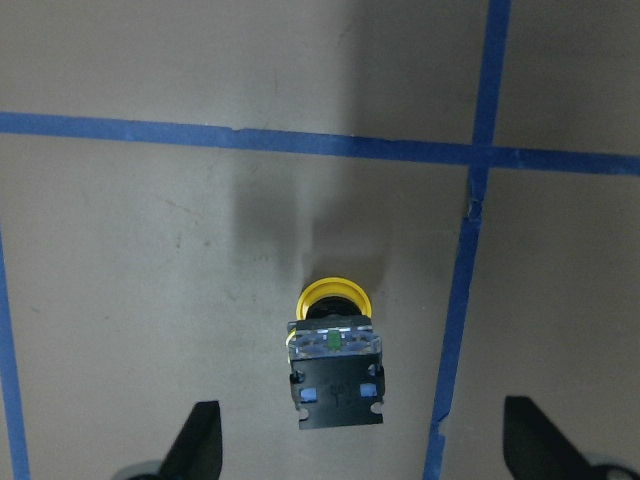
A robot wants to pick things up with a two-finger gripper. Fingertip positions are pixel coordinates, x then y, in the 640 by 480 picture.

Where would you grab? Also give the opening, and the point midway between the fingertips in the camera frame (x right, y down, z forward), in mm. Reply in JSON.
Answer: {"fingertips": [[268, 352], [402, 339]], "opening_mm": 57, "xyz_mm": [3, 45, 199]}

